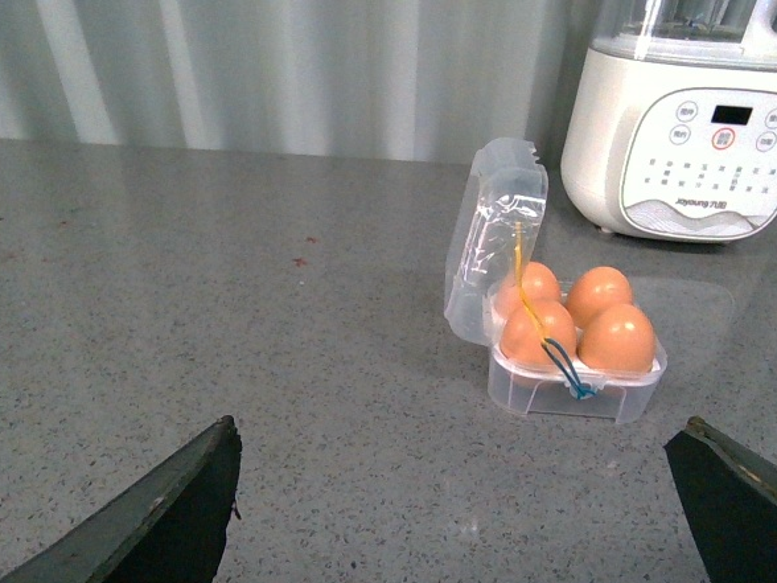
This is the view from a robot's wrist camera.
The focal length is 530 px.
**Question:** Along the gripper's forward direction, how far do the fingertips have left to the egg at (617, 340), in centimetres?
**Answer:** Something like 17.0 centimetres.

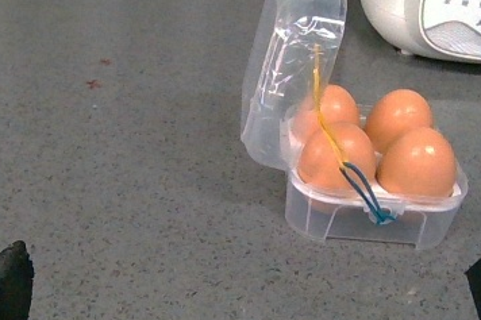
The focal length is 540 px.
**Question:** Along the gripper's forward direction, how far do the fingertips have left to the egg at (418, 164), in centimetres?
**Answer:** Something like 17.1 centimetres.

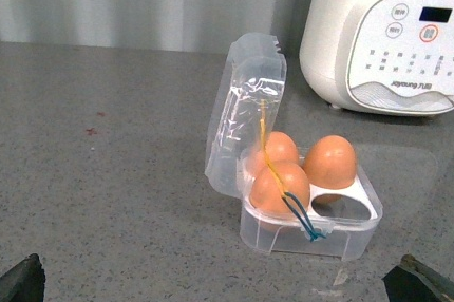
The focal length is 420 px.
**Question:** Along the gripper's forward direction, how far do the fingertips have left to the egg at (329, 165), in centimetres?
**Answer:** Something like 21.2 centimetres.

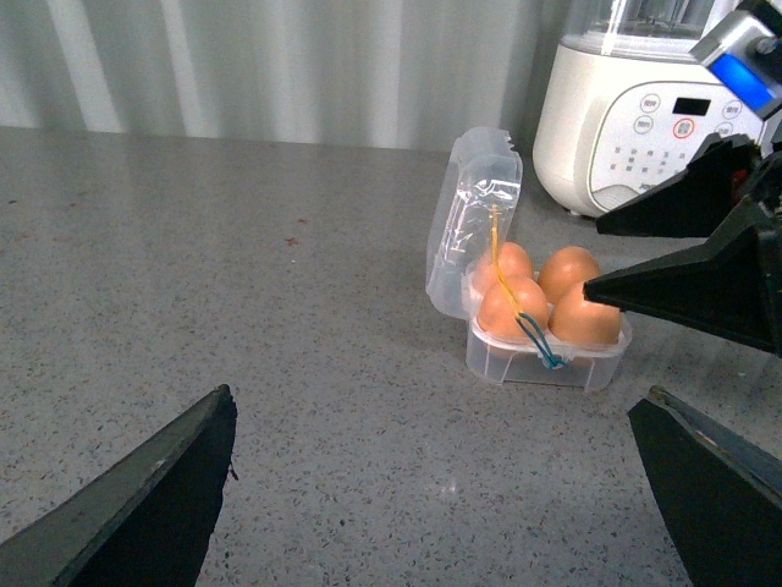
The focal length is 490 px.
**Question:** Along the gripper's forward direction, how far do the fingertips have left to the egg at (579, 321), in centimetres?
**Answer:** Something like 16.8 centimetres.

